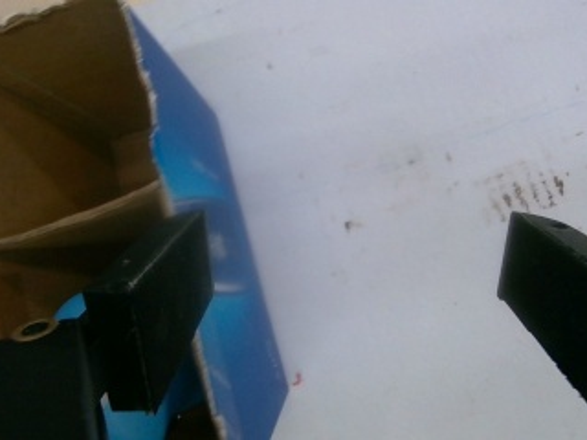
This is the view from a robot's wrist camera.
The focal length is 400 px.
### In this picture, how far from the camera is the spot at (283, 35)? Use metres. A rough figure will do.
0.35

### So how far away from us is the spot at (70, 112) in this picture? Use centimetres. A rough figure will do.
29

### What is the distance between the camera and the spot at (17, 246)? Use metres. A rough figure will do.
0.20

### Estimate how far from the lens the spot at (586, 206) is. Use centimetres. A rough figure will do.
32

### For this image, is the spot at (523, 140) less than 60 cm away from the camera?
Yes.

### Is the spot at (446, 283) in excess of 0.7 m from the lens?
No.

